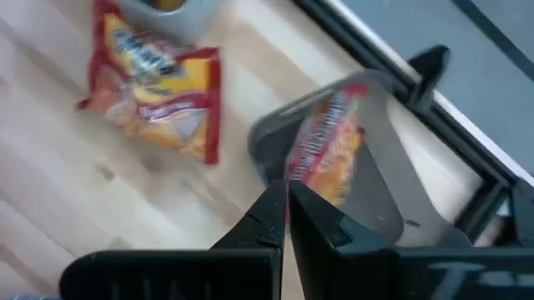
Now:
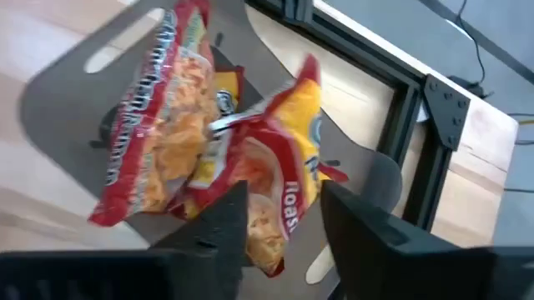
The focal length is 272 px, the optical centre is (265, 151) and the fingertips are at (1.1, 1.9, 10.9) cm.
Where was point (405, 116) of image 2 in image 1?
[488, 205]
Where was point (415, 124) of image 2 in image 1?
[495, 215]
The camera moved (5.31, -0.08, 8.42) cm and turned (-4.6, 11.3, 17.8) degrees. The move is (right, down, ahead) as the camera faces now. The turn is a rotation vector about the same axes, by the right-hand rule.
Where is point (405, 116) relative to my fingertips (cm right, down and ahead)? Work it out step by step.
Same point in image 1: (488, 205)
Lens distortion: small
Corrected for the turn = (488, 205) rotated by (4.6, -11.3, -17.8) degrees = (412, 124)
Disparity in y = 124 − 116 = 8 px, too small to triangulate
Estimated depth ≈ 26.6 cm
Right of the camera ≈ 13.9 cm
Down from the camera ≈ -3.4 cm
From the fingertips = (right, down, depth) − fingertips = (13.9, -3.4, 26.6) − (1.1, 1.9, 10.9) = (12.8, -5.3, 15.7) cm
Between the fingers? no
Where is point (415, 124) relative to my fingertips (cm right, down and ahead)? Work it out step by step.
Same point in image 1: (495, 215)
Lens distortion: small
Corrected for the turn = (495, 215) rotated by (4.6, -11.3, -17.8) degrees = (419, 130)
Disparity in y = 130 − 124 = 6 px, too small to triangulate
Estimated depth ≈ 26.6 cm
Right of the camera = (x − centre x) × depth ÷ focal length = (415 − 265) × 26.6 ÷ 272 = 14.7 cm
Down from the camera = (y − centre y) × depth ÷ focal length = (124 − 151) × 26.6 ÷ 272 = -2.6 cm
From the fingertips = (right, down, depth) − fingertips = (14.7, -2.6, 26.6) − (1.1, 1.9, 10.9) = (13.6, -4.5, 15.7) cm
Between the fingers? no
